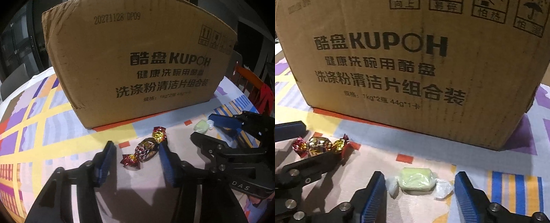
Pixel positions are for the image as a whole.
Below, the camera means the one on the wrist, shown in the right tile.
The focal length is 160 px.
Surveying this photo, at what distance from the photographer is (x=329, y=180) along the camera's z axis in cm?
11.8

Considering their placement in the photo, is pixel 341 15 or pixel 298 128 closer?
pixel 341 15

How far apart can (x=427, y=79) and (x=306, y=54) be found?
11.0cm

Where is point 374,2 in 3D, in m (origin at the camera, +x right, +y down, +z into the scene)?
(-0.021, -0.062, 0.076)

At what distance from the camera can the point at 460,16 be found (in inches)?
2.74

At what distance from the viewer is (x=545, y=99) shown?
19.3 cm

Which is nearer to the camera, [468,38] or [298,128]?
[468,38]

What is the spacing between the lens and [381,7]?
0.254ft

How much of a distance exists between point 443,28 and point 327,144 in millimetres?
127

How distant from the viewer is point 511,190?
0.106m

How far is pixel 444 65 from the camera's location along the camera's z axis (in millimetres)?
92

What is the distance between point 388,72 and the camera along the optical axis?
11.0 centimetres

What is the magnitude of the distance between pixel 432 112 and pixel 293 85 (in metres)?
0.262

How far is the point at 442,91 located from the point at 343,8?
86mm

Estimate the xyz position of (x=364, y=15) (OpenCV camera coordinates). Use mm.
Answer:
(-29, -58, 84)

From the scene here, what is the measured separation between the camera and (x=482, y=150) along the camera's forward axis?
0.446 feet

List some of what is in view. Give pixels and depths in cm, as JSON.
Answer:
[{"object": "pale green candy", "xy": [417, 180], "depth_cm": 11.1}, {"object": "foil candy", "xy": [318, 144], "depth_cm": 12.6}]

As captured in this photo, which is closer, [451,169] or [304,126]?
[451,169]
